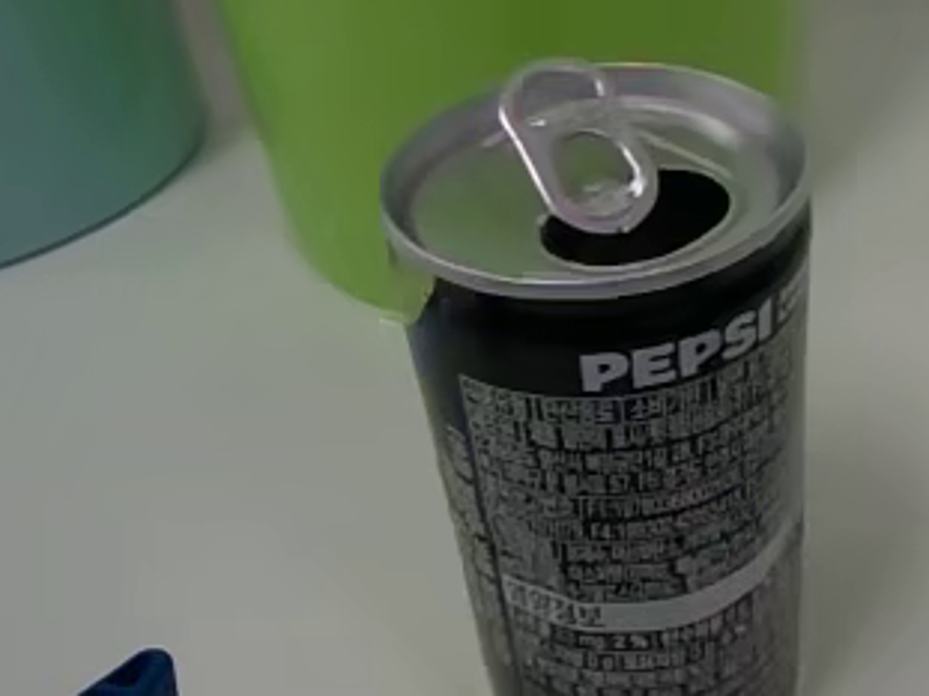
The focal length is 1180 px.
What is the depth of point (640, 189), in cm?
14.2
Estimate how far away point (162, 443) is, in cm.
26.3
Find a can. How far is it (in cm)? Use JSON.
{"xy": [604, 348], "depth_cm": 12.6}
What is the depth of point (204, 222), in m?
0.34
